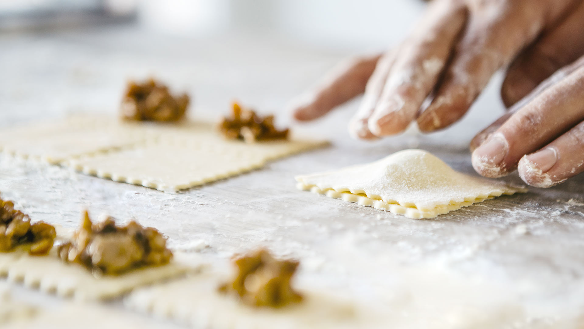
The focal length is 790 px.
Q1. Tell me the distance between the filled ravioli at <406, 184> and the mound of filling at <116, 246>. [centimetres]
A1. 11.6 cm

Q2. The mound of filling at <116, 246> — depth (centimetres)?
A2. 24.6 cm

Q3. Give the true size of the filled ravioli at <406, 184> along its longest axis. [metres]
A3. 0.089 m

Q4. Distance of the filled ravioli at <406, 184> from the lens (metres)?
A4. 0.304 m

